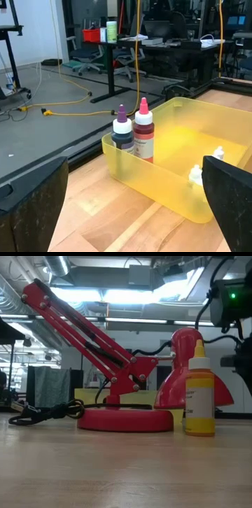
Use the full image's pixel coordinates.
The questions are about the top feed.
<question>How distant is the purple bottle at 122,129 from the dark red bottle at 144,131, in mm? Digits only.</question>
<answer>42</answer>
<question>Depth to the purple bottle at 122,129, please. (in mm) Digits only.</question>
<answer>335</answer>
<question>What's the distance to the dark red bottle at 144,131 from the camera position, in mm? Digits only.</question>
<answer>361</answer>
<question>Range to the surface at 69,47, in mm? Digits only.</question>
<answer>4628</answer>
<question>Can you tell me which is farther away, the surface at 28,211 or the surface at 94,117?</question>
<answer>surface at 94,117</answer>
